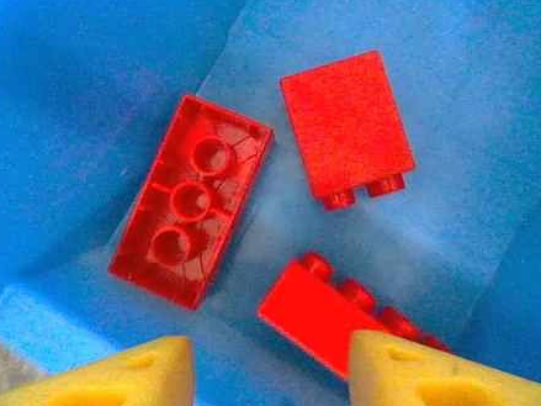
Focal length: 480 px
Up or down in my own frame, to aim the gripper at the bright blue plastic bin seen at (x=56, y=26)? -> Up
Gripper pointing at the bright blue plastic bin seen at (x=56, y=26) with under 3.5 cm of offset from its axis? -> No
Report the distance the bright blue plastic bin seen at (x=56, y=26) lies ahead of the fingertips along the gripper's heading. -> 28 mm
